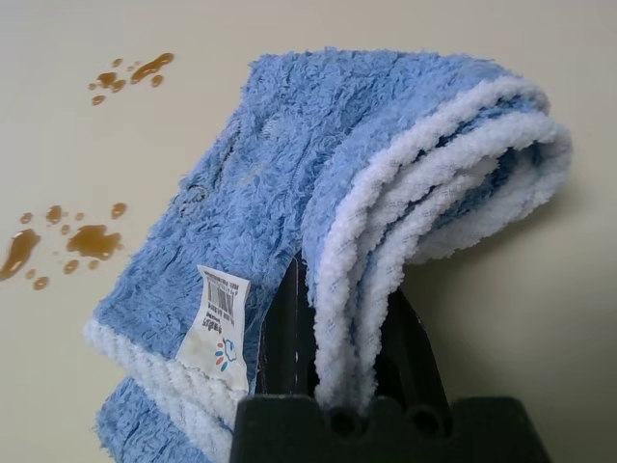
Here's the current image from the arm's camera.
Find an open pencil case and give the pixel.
I can't tell, because I don't see any open pencil case.

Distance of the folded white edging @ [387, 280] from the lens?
Close to 0.088 m.

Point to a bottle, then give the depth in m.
I can't tell, because I don't see any bottle.

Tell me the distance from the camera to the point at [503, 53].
Depth: 0.161 m.

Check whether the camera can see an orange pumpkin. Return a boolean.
false

